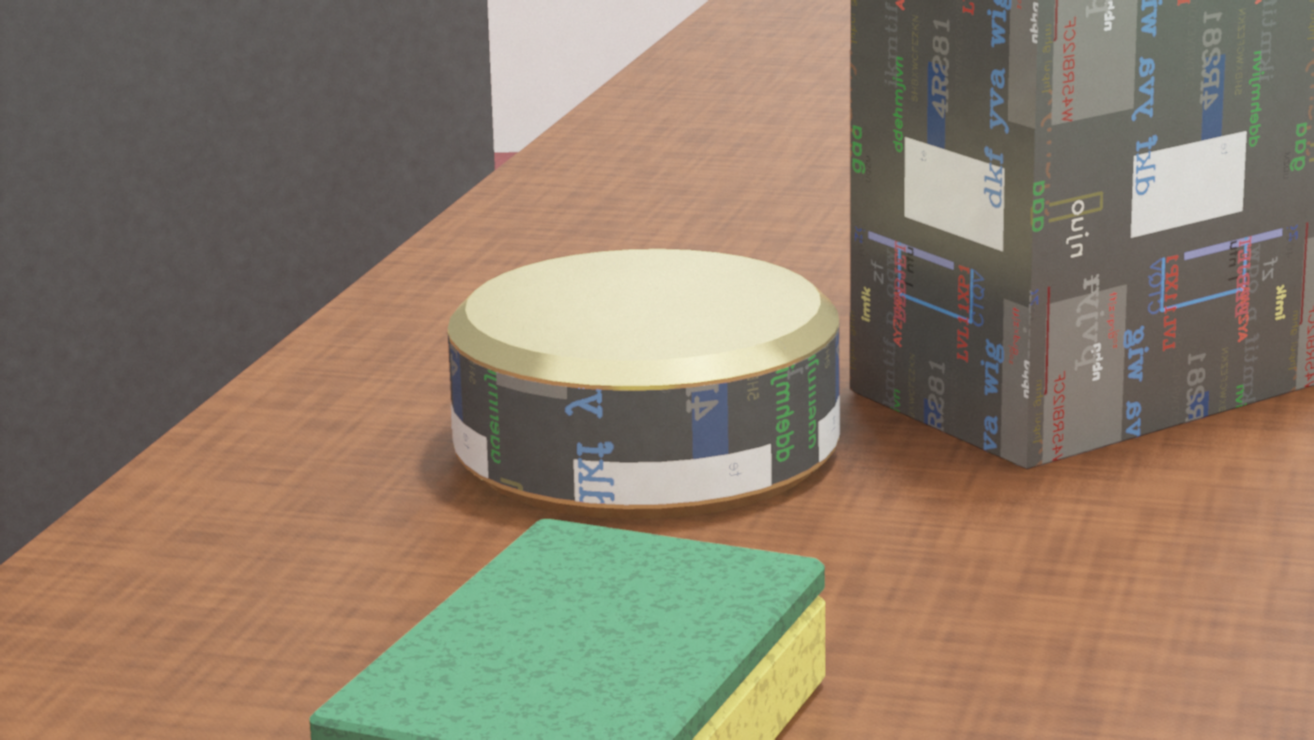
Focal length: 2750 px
Tell me the distance from the camera to the can located at (x=645, y=382). Use a full sentence.
Answer: Seen from the camera, the can located at (x=645, y=382) lies at a depth of 0.559m.
Please tell me the depth of the surface at (x=1269, y=11) as seen from the camera. Tell me briefly.
Answer: The camera is separated from the surface at (x=1269, y=11) by 0.597m.
From the camera, how far is the surface at (x=485, y=163)? Tell me briefly.
Answer: From the lens, the surface at (x=485, y=163) is about 1.496m away.
Nearer to camera: the surface at (x=692, y=46), or the surface at (x=974, y=399)? Use a full sentence.
Answer: Between the surface at (x=974, y=399) and the surface at (x=692, y=46), the nearer to the camera turns out to be the surface at (x=974, y=399).
From the surface at (x=692, y=46), how far is the can located at (x=645, y=382)? Use a full sentence.
Answer: The 3D distance between the surface at (x=692, y=46) and the can located at (x=645, y=382) comes to 0.442m.
